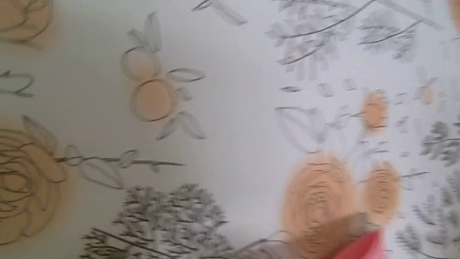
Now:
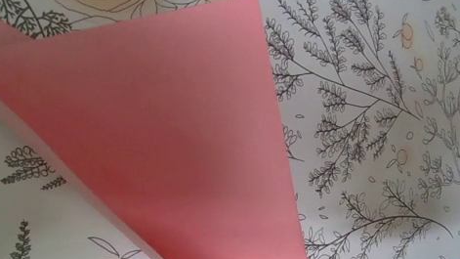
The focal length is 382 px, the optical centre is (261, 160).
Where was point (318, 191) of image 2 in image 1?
out of view
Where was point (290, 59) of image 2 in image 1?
[418, 251]
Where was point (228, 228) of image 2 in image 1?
out of view
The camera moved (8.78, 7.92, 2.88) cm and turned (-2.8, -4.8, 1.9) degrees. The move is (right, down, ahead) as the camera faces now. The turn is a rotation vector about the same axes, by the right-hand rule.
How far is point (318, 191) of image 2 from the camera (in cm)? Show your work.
In image 1: out of view, so can't triangulate
Depth ≈ 17.8 cm
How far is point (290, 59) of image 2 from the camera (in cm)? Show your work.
In image 1: (418, 251)
Lens distortion: small
Corrected for the turn = (418, 251) rotated by (2.8, 4.8, -1.9) degrees = (458, 229)
Disparity in y = 229 − 59 = 170 px
Pixels from centre = 229 − 160 = 69 px
Depth = (focal length × move down − pixels from centre × move ahead) ÷ disparity = (382 × 7.92 − 69 × 2.88) ÷ 170 = (3025.44 − 198.72) ÷ 170 = 2826.72 ÷ 170 = 16.6 cm
